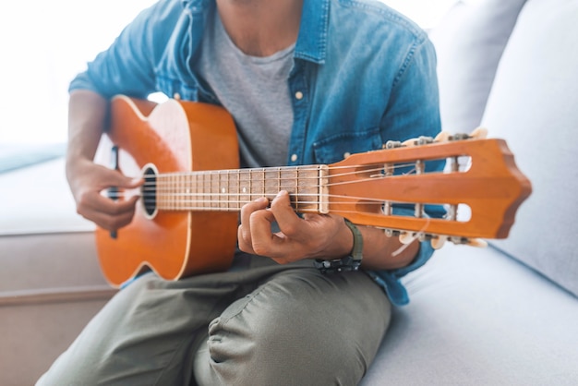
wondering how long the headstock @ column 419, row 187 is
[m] 0.176 meters
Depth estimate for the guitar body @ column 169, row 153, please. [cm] 80.8 centimeters
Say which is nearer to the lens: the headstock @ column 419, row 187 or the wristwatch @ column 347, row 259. the headstock
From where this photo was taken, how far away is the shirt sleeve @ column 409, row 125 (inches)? 28.0 inches
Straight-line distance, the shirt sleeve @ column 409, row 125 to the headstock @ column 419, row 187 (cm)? 24.5 centimeters
